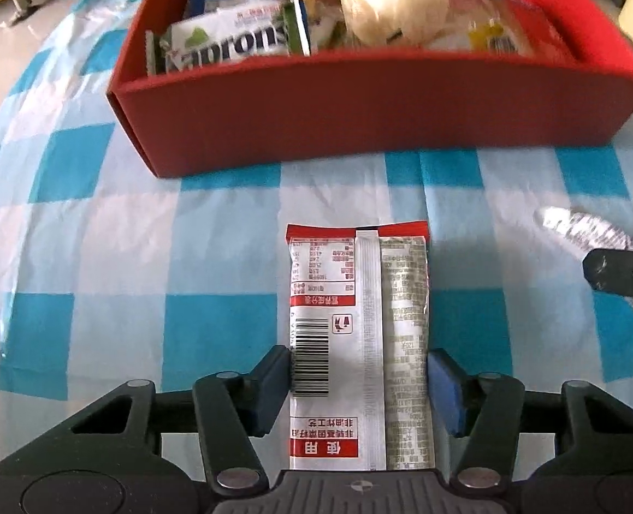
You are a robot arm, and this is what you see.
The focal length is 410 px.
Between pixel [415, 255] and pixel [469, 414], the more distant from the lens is pixel [415, 255].
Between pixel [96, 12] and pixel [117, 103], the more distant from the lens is pixel [96, 12].
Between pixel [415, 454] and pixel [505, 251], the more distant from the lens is pixel [505, 251].
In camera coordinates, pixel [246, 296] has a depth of 19 cm.
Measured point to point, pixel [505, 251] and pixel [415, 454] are 11 cm apart.
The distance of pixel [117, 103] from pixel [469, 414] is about 18 cm.
